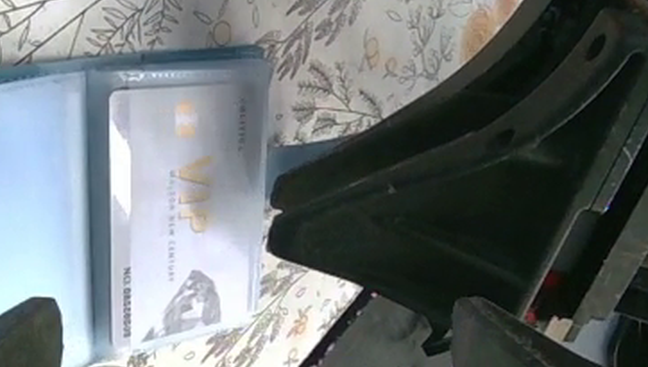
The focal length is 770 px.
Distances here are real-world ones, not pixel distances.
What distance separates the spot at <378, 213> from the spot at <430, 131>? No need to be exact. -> 4 centimetres
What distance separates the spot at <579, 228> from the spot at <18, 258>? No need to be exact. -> 16 centimetres
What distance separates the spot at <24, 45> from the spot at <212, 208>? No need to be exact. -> 8 centimetres
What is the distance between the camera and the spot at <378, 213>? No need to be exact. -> 24 centimetres
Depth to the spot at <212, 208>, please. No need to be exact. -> 26 centimetres
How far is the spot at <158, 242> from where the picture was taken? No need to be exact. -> 25 centimetres
